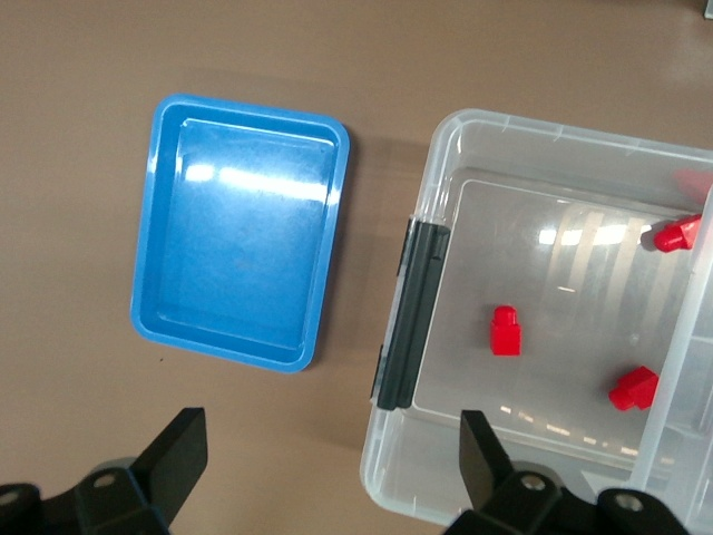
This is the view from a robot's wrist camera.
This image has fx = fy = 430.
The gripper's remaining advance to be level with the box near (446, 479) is 27.3 centimetres.
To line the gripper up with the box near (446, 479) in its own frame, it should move 10.0 centimetres to the right and 18.0 centimetres down.
